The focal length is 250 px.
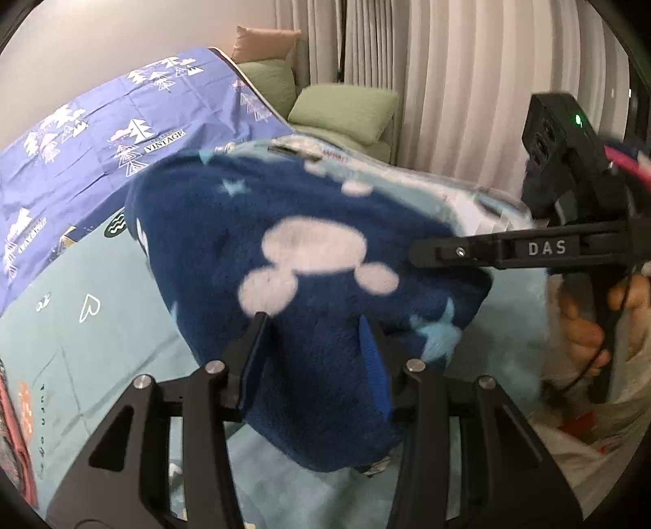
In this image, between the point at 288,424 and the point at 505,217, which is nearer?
the point at 288,424

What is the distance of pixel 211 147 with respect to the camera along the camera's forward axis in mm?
799

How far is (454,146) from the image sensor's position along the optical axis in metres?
1.011

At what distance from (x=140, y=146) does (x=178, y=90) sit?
39.3 cm

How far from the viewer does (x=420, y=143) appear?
3.717 feet

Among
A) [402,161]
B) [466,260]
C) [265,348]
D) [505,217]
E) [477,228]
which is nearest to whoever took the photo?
[265,348]

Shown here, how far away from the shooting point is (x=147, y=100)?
0.737 meters

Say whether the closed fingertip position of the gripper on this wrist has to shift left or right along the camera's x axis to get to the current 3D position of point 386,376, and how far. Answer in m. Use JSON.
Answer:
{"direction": "right", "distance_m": 0.023}

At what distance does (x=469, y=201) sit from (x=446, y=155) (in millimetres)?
795

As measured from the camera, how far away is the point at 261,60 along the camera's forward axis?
107.8 centimetres

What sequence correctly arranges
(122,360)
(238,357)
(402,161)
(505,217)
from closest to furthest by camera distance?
(238,357), (122,360), (505,217), (402,161)

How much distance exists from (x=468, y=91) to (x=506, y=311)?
1119 mm

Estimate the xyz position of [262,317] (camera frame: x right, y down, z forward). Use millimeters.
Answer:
(-25, 27, 112)

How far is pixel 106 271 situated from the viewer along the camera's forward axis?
262mm

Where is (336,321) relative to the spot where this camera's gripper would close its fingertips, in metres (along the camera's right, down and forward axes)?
(0.010, -0.005, -0.011)

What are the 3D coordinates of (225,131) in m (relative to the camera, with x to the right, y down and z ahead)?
(-0.356, -0.502, 0.849)

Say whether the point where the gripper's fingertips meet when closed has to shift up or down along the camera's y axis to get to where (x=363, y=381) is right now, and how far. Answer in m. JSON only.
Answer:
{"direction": "down", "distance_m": 0.021}

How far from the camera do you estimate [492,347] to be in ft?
0.621

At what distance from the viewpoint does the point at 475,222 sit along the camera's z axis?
1.186 feet

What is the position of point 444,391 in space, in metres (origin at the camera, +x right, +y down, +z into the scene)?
(0.040, 0.041, 0.062)

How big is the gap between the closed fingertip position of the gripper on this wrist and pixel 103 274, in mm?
325

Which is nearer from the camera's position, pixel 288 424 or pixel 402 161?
pixel 288 424

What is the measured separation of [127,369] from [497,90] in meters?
1.392

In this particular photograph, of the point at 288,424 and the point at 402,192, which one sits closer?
the point at 288,424

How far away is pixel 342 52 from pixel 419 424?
1.599m

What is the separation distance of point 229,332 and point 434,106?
1.302 metres

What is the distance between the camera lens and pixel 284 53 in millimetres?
1126
